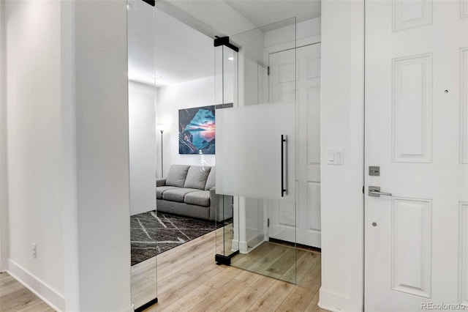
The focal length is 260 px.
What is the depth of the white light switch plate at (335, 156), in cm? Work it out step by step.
Edge pixels: (326, 156), (344, 156)
True size ≈ 12.6 cm
Size in pixels = 344 − 326 = 18 px
Depth = focal length × true size / size in pixels = 260 × 12.6 / 18 = 182.0 cm
